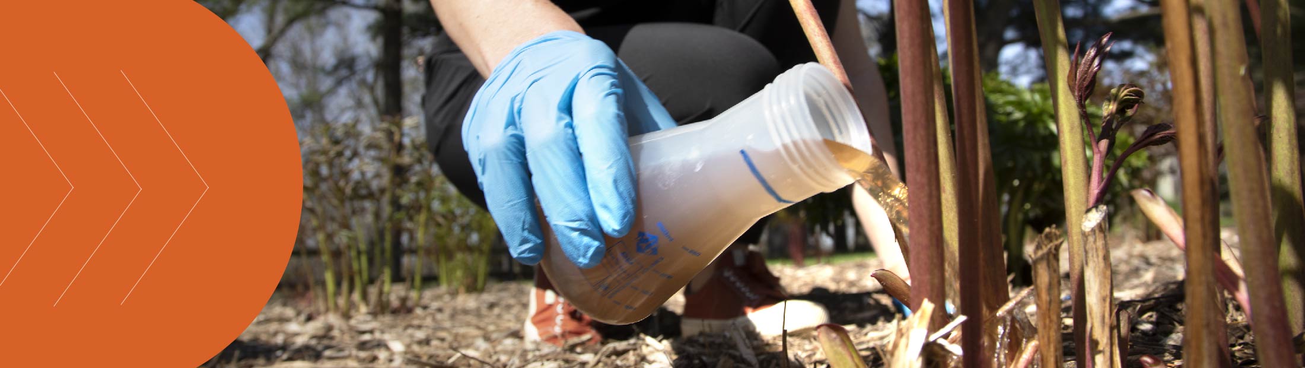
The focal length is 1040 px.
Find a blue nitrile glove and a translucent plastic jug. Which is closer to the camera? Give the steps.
Blue nitrile glove: at (559, 143), depth ≈ 64.9 cm
Translucent plastic jug: at (715, 191), depth ≈ 54.3 cm
Depths: 54.3 < 64.9
Answer: translucent plastic jug
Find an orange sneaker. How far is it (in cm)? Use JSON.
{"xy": [744, 299], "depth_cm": 110.3}
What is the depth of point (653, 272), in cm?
59.9
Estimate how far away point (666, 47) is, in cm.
102.3
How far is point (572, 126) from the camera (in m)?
0.663
